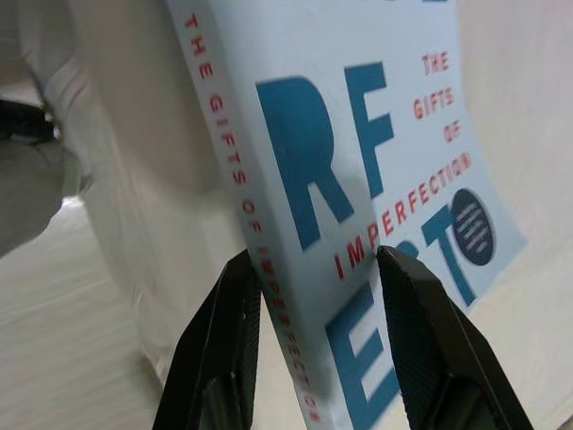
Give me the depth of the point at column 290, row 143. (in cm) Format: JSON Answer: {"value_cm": 8.7}
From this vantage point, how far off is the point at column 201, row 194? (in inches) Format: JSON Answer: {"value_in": 6.1}
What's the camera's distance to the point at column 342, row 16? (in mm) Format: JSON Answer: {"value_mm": 104}
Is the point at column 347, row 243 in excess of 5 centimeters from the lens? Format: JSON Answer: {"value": true}
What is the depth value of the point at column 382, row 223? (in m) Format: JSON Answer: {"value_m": 0.117}
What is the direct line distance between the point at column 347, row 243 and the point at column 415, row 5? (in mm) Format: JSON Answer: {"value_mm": 93}
